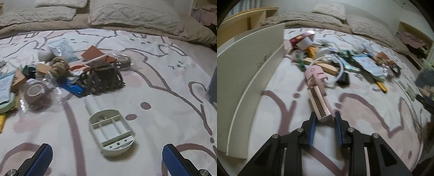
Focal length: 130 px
[INFO] the blue flat packet @ 74,89 depth estimate: 0.243 meters
[INFO] spatial distance the spot at 16,130 to the blue flat packet @ 74,89: 0.129 meters
[INFO] farther from lens, the spot at 8,62 or the spot at 177,39: the spot at 177,39
